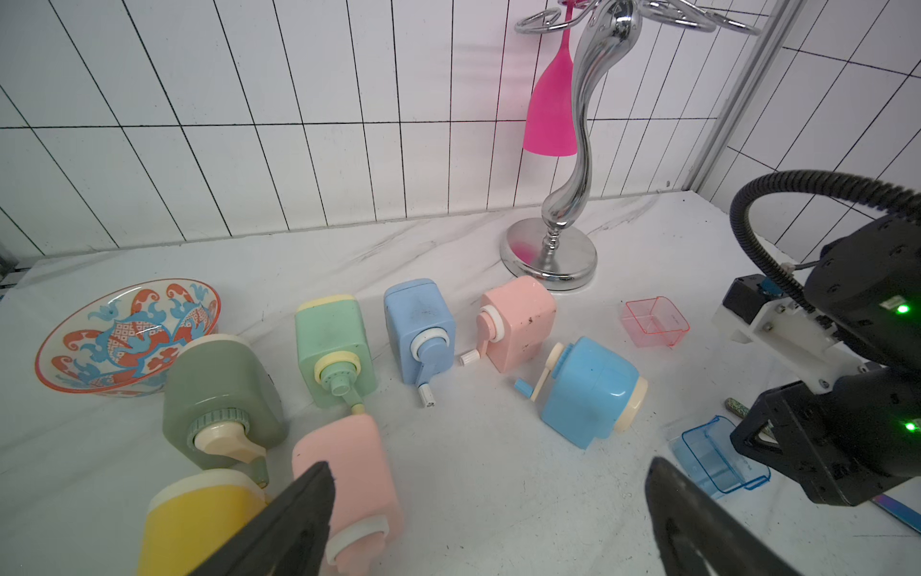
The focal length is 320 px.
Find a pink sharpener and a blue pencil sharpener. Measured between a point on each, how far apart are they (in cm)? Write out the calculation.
Pink sharpener: at (366, 522), depth ≈ 18.0 cm
Blue pencil sharpener: at (596, 399), depth ≈ 25.4 cm
Offset in the image plane ≈ 16.1 cm
Depth offset = 25.4 − 18.0 = 7.4 cm
Straight-line distance = √(offset in the image plane² + depth offset²) = √(16.1² + 7.4²) = 17.7 cm
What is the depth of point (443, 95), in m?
0.464
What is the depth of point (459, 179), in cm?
55.2
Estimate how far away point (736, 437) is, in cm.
28.4
